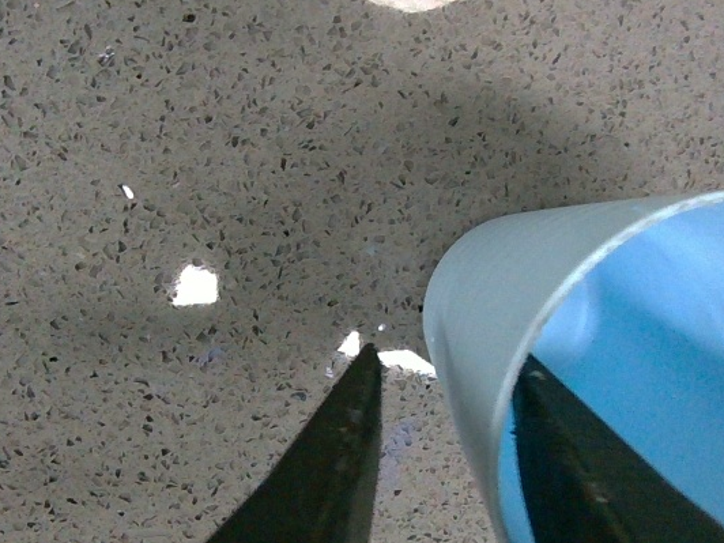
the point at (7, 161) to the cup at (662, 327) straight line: 16.7 centimeters
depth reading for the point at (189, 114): 14.0 centimeters
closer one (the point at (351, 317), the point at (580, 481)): the point at (580, 481)
